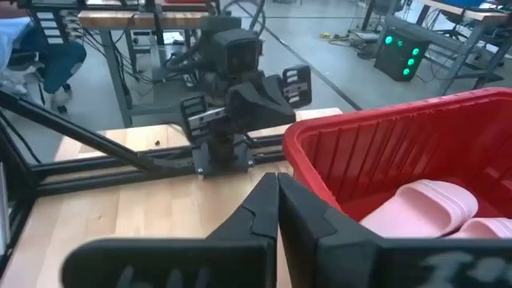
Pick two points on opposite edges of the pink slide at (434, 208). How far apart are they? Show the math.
Physical span ≈ 17.2 cm
Endpoints: (378, 208), (478, 208)
Span in the image = 478 - 378 = 100 px
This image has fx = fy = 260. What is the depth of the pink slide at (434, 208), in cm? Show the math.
Distance from the camera = focal length * physical span / span in the image = 260 * 17.2 / 100 = 44.7 cm
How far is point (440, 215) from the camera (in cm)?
42.7
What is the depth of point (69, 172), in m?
0.512
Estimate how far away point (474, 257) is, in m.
0.035
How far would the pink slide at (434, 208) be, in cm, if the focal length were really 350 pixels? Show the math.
Distance from the camera = focal length * physical span / span in the image = 350 * 17.2 / 100 = 60.2 cm
